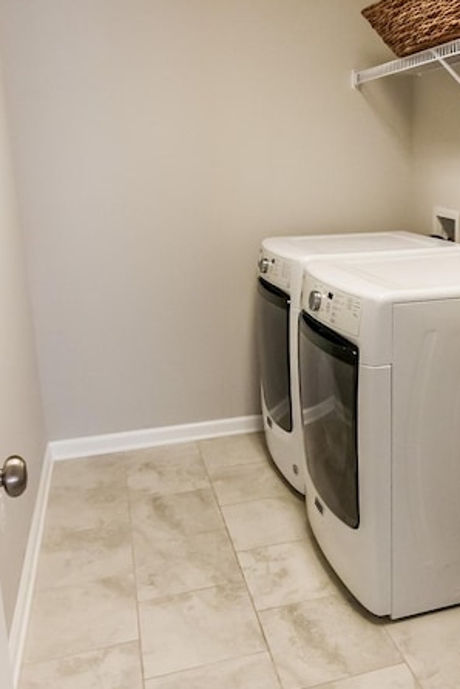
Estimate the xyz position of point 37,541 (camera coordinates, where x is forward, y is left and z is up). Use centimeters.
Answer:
(247, 63, -66)

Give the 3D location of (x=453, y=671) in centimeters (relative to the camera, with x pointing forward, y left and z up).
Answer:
(172, -58, -84)

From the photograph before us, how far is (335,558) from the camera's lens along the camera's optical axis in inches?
82.0

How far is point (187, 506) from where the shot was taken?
2653 millimetres

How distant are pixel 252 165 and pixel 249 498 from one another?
1.42m

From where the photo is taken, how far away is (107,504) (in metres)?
2.72

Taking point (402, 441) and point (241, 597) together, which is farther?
point (241, 597)

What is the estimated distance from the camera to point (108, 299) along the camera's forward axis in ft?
9.90

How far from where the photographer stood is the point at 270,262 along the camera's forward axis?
2550mm

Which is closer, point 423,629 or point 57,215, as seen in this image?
point 423,629

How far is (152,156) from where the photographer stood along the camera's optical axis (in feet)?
9.45

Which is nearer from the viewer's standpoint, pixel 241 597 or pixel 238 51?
pixel 241 597

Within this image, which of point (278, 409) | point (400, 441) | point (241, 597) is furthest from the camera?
point (278, 409)

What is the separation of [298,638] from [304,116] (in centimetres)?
211

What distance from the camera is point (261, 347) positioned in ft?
9.24

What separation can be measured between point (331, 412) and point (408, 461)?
0.93 feet

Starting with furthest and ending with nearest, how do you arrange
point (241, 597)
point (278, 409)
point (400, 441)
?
point (278, 409), point (241, 597), point (400, 441)

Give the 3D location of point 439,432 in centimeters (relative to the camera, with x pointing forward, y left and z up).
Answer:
(176, -57, -24)

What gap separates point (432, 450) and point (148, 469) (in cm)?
150

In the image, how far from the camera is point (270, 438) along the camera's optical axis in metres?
2.85

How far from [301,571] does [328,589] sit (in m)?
0.13

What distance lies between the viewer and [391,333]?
165 cm

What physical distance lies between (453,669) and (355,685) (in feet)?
0.84
